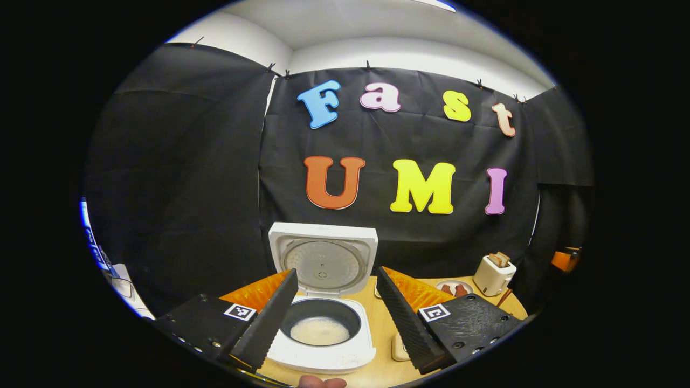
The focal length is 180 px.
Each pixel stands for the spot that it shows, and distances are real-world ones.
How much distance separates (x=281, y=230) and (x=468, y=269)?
993 millimetres

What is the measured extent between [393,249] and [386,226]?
149 millimetres

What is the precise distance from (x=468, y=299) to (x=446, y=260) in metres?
0.914

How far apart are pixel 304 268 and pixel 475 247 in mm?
889

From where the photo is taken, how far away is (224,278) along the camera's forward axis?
24.97 inches

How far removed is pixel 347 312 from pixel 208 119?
0.991 metres

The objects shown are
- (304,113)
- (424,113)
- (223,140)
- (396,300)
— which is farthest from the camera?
(304,113)

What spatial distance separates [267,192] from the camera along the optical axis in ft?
3.002

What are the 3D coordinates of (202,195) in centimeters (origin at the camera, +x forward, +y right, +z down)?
(57.3, -62.6, -0.1)

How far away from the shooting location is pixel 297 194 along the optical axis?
0.906 m

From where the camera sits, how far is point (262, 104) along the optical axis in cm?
81.3

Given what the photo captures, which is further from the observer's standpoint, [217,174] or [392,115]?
[392,115]

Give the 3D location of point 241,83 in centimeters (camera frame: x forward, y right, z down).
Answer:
(62.6, -56.7, -70.8)

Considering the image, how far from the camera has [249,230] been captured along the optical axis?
2.712ft

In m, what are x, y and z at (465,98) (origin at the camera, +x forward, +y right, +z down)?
(0.689, 0.747, -0.679)

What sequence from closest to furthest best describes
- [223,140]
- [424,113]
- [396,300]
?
[396,300], [223,140], [424,113]

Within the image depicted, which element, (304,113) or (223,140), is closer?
(223,140)

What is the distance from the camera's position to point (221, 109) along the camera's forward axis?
0.575 metres

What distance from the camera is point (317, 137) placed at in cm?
88.8

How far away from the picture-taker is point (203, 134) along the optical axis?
1.739 feet

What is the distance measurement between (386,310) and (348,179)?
707 mm

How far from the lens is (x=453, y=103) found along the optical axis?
0.717 meters

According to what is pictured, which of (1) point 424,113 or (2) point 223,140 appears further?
(1) point 424,113
